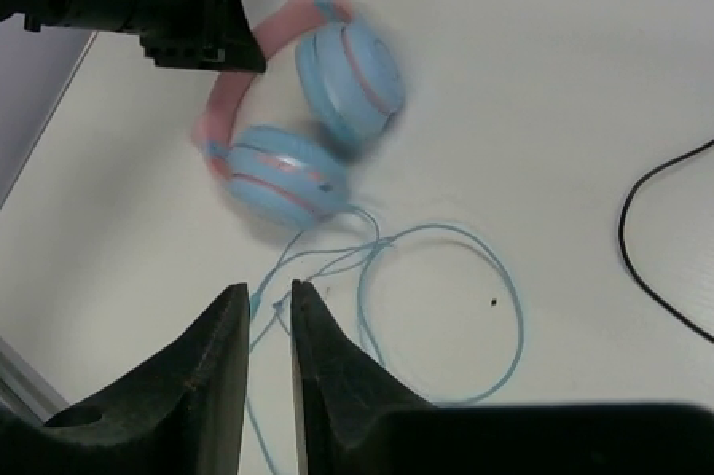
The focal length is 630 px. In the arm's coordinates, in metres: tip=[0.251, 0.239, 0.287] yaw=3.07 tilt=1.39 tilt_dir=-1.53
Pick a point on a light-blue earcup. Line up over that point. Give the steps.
Light-blue earcup: pixel (286, 177)
Spot straight below the gripper: (531, 438)
Gap right in the image ≈ -0.118 m
Gap up in the image ≈ 0.172 m
Image right, in the arm's axes = (cos(yaw), sin(yaw)) = (cos(3.07), sin(3.07)) = (-0.997, 0.072)
Image up, in the arm's axes = (-sin(yaw), cos(yaw)) = (-0.072, -0.997)
Move = gap right · image right + gap up · image up = -0.118 · (-0.997, 0.072) + 0.172 · (-0.072, -0.997) = (0.105, -0.180) m
New position = tip + move = (0.251, 0.239) + (0.105, -0.180) = (0.356, 0.059) m
Distance to move = √(0.105² + (-0.180)²) = 0.208 m
Already lined up (within 0.02 m)? 0.208 ≥ 0.02, so no
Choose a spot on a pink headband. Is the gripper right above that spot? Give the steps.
Pink headband: pixel (308, 10)
Spot straight below the gripper: (531, 438)
Gap right in the image ≈ -0.112 m
Gap up in the image ≈ 0.352 m
Image right, in the arm's axes = (cos(yaw), sin(yaw)) = (cos(3.07), sin(3.07)) = (-0.997, 0.072)
Image up, in the arm's axes = (-sin(yaw), cos(yaw)) = (-0.072, -0.997)
Move = gap right · image right + gap up · image up = -0.112 · (-0.997, 0.072) + 0.352 · (-0.072, -0.997) = (0.086, -0.359) m
New position = tip + move = (0.251, 0.239) + (0.086, -0.359) = (0.337, -0.120) m
Distance to move = √(0.086² + (-0.359)²) = 0.369 m
Lined up (within 0.02 m)? 0.369 ≥ 0.02, so no
